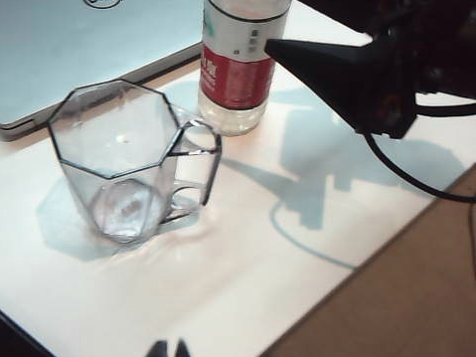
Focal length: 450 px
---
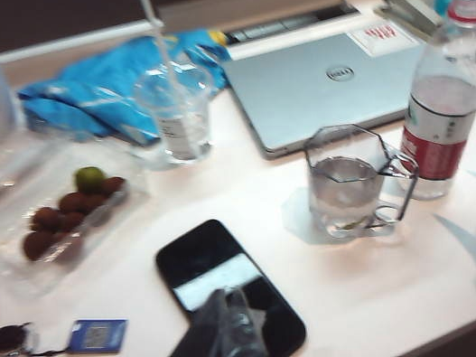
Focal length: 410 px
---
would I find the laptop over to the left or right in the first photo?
Left
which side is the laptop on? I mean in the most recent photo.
Right
